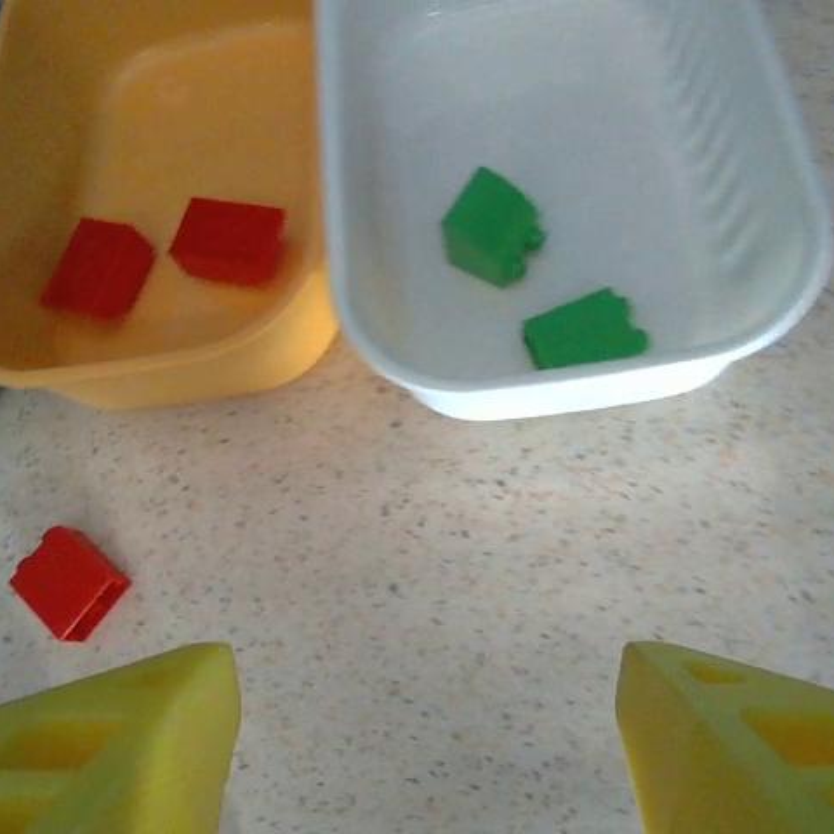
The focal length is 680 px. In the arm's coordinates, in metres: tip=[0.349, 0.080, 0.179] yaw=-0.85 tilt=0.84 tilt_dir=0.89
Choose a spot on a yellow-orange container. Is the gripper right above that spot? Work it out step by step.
Yellow-orange container: at (125, 108)
Where the gripper would land: (509, 680)
Gap right in the picture: about -0.196 m
Gap up in the picture: about 0.297 m
Picture right, in the arm's axes = (cos(yaw), sin(yaw)) = (cos(-0.85), sin(-0.85)) = (0.660, -0.751)
Picture up, in the arm's axes = (-sin(yaw), cos(yaw)) = (0.751, 0.660)
Move = gap right * picture right + gap up * picture up = -0.196 * (0.660, -0.751) + 0.297 * (0.751, 0.660) = (0.094, 0.343) m
Goal = tip + move = (0.349, 0.080) + (0.094, 0.343) = (0.443, 0.423) m
Length of the move = sqrt(0.094^2 + 0.343^2) = 0.356 m
Lined up (within 0.02 m)? 0.356 >= 0.02, so no
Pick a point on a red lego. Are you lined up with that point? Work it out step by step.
Red lego: at (68, 581)
Where the gripper would land: (509, 680)
Gap right in the picture: about -0.177 m
Gap up in the picture: about 0.038 m
Picture right, in the arm's axes = (cos(yaw), sin(yaw)) = (cos(-0.85), sin(-0.85)) = (0.660, -0.751)
Picture up, in the arm's axes = (-sin(yaw), cos(yaw)) = (0.751, 0.660)
Move = gap right * picture right + gap up * picture up = -0.177 * (0.660, -0.751) + 0.038 * (0.751, 0.660) = (-0.088, 0.158) m
Goal = tip + move = (0.349, 0.080) + (-0.088, 0.158) = (0.261, 0.238) m
Length of the move = sqrt((-0.088)^2 + 0.158^2) = 0.181 m
Lined up (within 0.02 m)? 0.181 >= 0.02, so no
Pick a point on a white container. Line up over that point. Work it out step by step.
White container: at (643, 117)
Where the gripper would land: (509, 680)
Gap right in the picture: about 0.075 m
Gap up in the picture: about 0.239 m
Picture right, in the arm's axes = (cos(yaw), sin(yaw)) = (cos(-0.85), sin(-0.85)) = (0.660, -0.751)
Picture up, in the arm's axes = (-sin(yaw), cos(yaw)) = (0.751, 0.660)
Move = gap right * picture right + gap up * picture up = 0.075 * (0.660, -0.751) + 0.239 * (0.751, 0.660) = (0.229, 0.101) m
Goal = tip + move = (0.349, 0.080) + (0.229, 0.101) = (0.578, 0.181) m
Length of the move = sqrt(0.229^2 + 0.101^2) = 0.250 m
Lined up already (within 0.02 m)? 0.250 >= 0.02, so no
